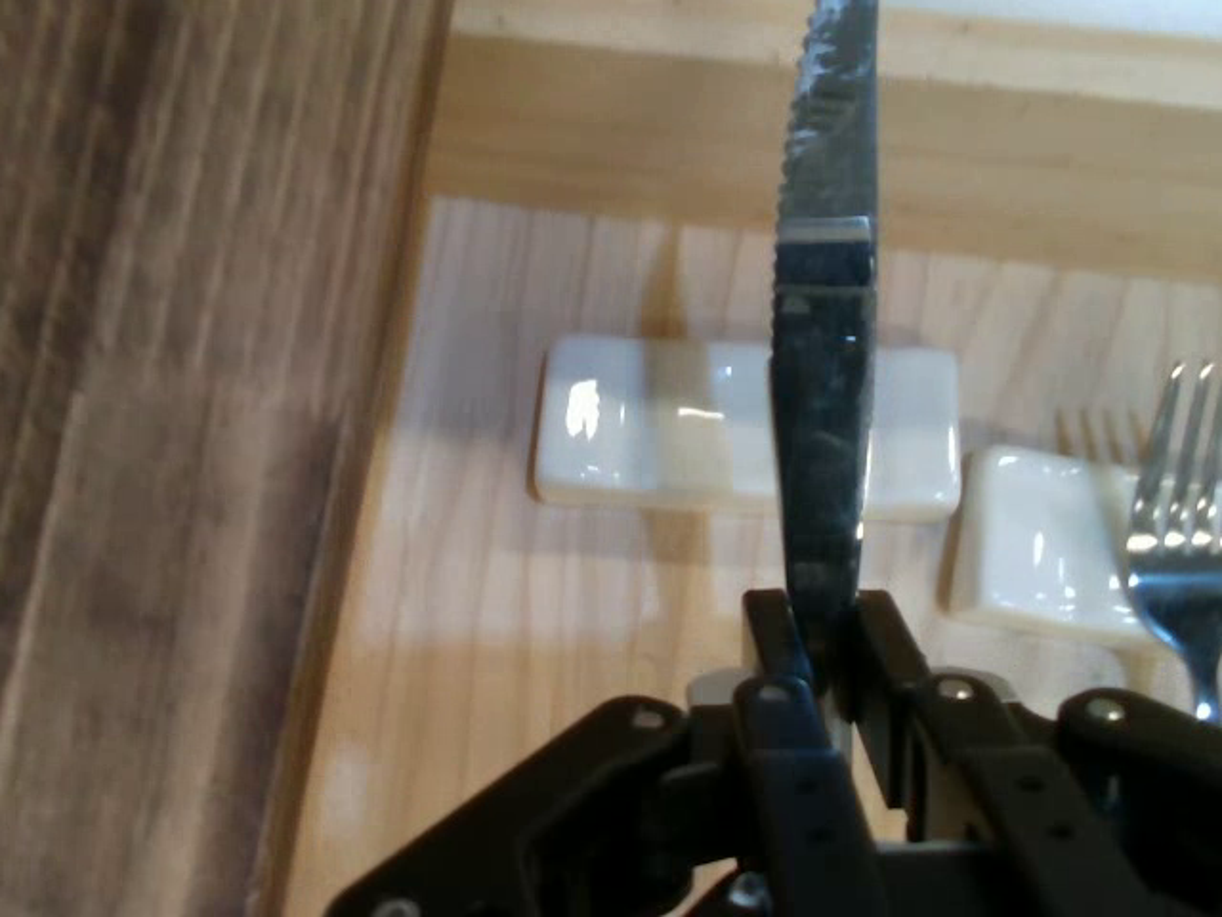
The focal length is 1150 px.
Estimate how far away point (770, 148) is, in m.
0.271
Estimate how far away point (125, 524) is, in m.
0.200
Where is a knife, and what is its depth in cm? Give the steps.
Location: (821, 373)
Opposite edges: (771, 340), (874, 345)
Size in pixels = sqrt((874 - 771)^2 + (345 - 340)^2) = 103 px
Actual size ≈ 1.4 cm
Distance = focal length * actual size / size in pixels = 1150 * 1.4 / 103 = 15.6 cm
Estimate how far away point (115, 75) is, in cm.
21.7
